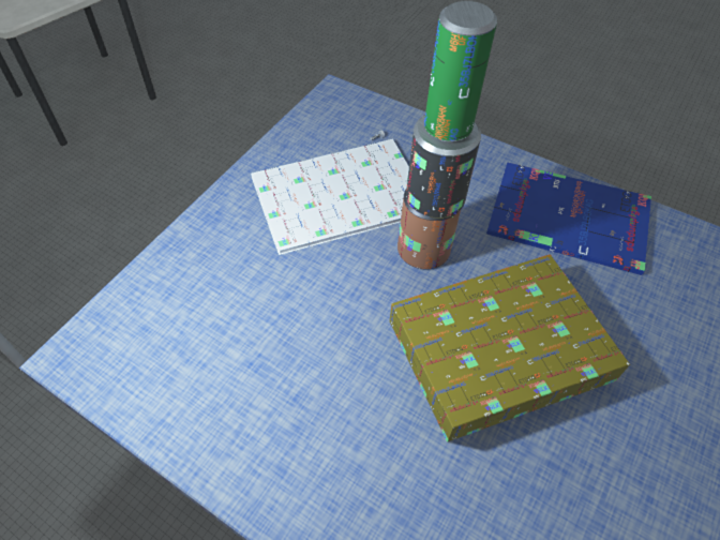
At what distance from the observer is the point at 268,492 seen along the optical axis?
0.639 m

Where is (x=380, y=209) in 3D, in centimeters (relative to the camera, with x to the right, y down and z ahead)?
(3.0, -8.8, 86.8)

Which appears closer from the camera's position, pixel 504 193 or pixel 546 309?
pixel 546 309

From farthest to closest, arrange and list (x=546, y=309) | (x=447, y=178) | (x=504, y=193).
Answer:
(x=504, y=193) → (x=546, y=309) → (x=447, y=178)

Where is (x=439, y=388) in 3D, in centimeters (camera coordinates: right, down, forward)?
(8.9, 13.2, 66.8)

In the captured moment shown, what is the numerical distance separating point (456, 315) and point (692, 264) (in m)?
0.359

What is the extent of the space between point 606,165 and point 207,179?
1373mm

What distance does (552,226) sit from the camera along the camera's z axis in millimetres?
857

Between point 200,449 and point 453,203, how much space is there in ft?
1.337

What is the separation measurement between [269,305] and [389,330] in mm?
161

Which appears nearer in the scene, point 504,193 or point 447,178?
point 447,178

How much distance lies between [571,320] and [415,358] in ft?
0.635

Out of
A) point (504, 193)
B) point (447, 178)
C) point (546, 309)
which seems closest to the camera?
point (447, 178)

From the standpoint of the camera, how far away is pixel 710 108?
2272 millimetres

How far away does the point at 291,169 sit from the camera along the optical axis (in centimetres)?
91.2

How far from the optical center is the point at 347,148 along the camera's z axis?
3.142 ft

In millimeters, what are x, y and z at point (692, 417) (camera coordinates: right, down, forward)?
(381, 169, 705)

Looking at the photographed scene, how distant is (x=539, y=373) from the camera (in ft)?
2.239

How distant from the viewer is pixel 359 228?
2.775 ft

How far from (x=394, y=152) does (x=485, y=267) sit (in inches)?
9.63

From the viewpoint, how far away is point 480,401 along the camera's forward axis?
2.167 ft

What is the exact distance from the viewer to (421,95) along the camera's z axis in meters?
2.293
